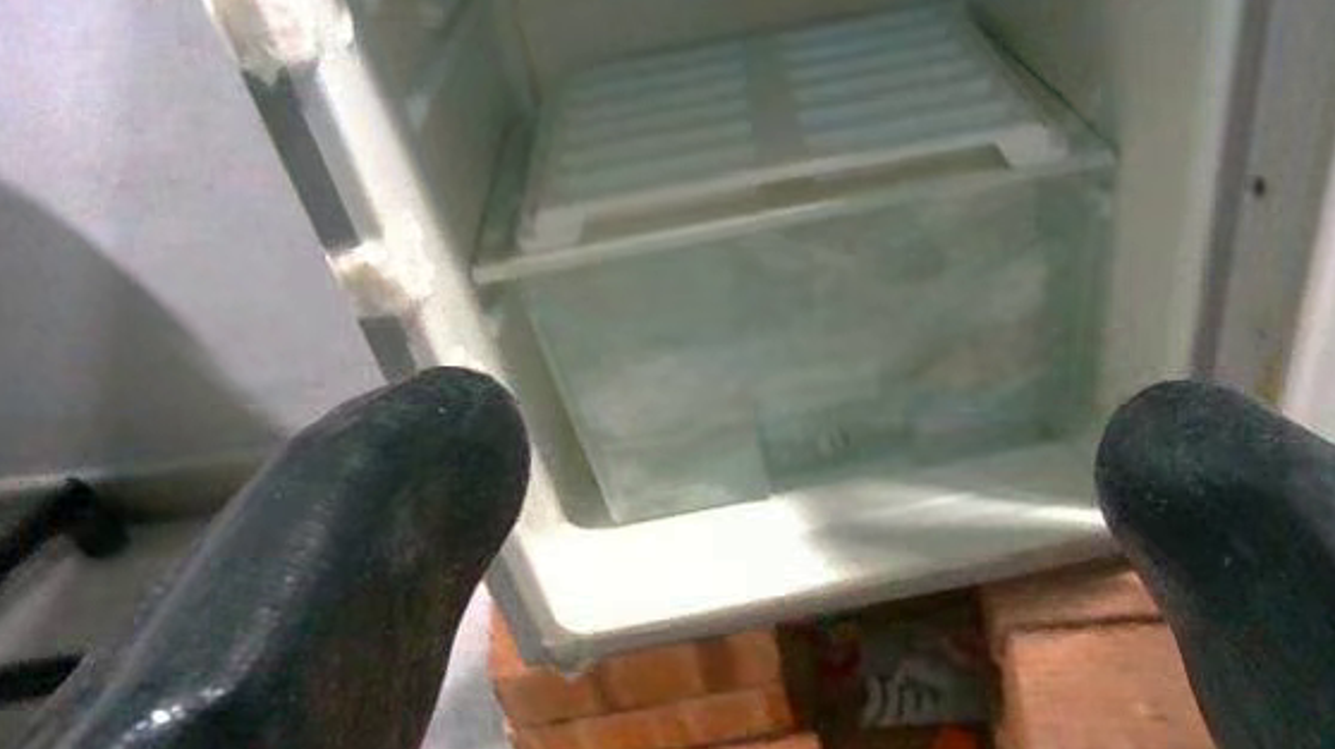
How big is the crisper drawer along its longest side? No need to be exact. Reply in plain English. Answer: I make the crisper drawer about 357 millimetres.
how far apart the crisper drawer located at (919, 331) and the fridge located at (824, 175)
No need to be exact. Reply in plain English. Answer: That's roughly 133 millimetres.
Give me the range from the camera to the crisper drawer. No need to be exact. Reply in plain English. Answer: That's 649 millimetres.
